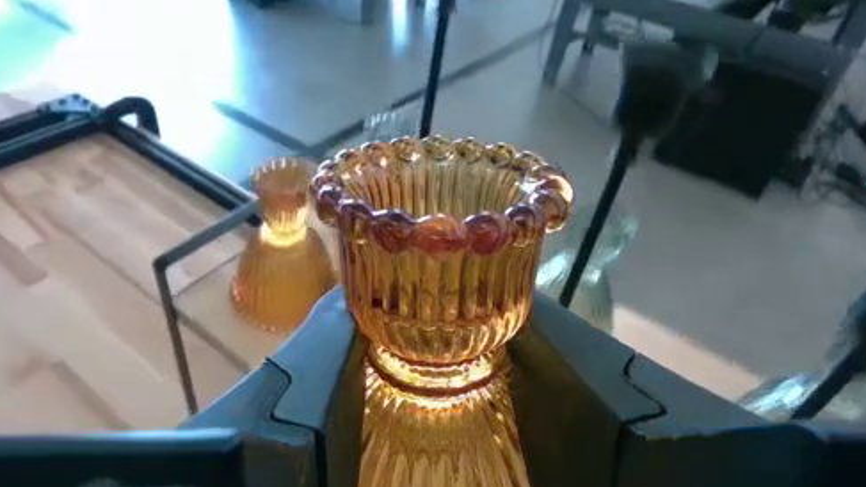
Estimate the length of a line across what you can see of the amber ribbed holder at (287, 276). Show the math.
Real size ~ 10.3 cm
Edge pixels: (274, 329), (307, 161)
Size in the image = sqrt((307 - 274)**2 + (329 - 161)**2) = 171 px
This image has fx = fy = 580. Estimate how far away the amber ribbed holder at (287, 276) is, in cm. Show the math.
Distance = focal length * real size / size in the image = 580 * 10.3 / 171 = 34.9 cm
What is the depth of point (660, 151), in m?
2.506
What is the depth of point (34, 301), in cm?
52.9
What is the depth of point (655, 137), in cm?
21.0
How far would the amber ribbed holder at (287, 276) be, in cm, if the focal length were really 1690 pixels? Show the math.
Distance = focal length * real size / size in the image = 1690 * 10.3 / 171 = 101.8 cm
